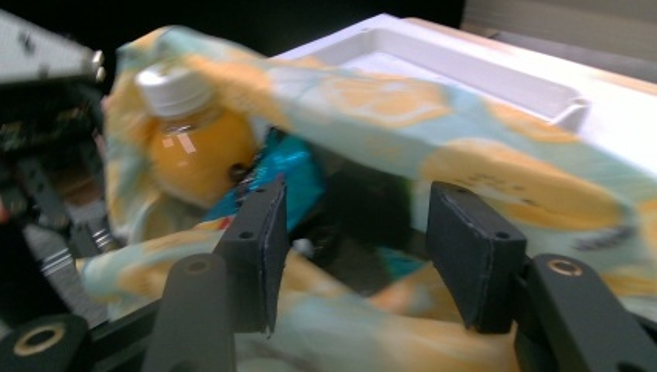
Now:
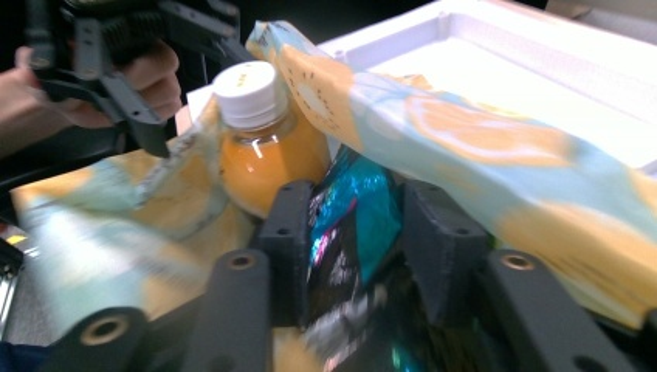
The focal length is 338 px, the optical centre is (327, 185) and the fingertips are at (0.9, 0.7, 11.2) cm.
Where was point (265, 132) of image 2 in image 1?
[193, 118]
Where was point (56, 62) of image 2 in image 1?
out of view
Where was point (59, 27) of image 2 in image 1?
out of view
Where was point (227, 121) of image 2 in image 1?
[154, 110]
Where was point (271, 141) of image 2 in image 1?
[200, 127]
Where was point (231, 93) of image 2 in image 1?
[155, 81]
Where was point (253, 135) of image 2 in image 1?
[181, 122]
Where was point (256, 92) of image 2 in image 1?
[178, 81]
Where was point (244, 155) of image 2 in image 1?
[174, 142]
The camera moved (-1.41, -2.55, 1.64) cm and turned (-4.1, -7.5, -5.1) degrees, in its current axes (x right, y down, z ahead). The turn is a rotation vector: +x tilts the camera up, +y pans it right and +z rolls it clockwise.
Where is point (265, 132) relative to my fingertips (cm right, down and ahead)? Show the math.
In image 1: (193, 118)
Lens distortion: small
Without the rotation = (193, 118) rotated by (4.1, 7.5, 5.1) degrees = (247, 86)
Shift in y = 86 - 132 = -46 px
Pixels from centre = 86 - 185 = -99 px
Depth = (focal length * move down - pixels from centre * move ahead) / shift = (338 * (-2.55) - (-99) * 1.64) / (-46) = (-861.9 - (-162.36)) / (-46) = -699.54 / (-46) = 15.2 cm
Right of the camera = (x - centre x) * depth / focal length = (265 - 327) * 15.2 / 338 = -2.8 cm
Down from the camera = (y - centre y) * depth / focal length = (132 - 185) * 15.2 / 338 = -2.4 cm
From the fingertips = (right, down, depth) - fingertips = (-2.8, -2.4, 15.2) - (0.9, 0.7, 11.2) = (-3.7, -3.1, 4.0) cm
Between the fingers? no
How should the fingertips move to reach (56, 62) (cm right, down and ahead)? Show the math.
In image 1: out of view, so can't triangulate
Depth ≈ 17.8 cm
Right of the camera = (x - centre x) * depth / focal length = (56 - 327) * 17.8 / 338 = -14.3 cm
Down from the camera = (y - centre y) * depth / focal length = (62 - 185) * 17.8 / 338 = -6.5 cm
From the fingertips = (right, down, depth) - fingertips = (-14.3, -6.5, 17.8) - (0.9, 0.7, 11.2) = (-15.2, -7.2, 6.6) cm
Between the fingers? no
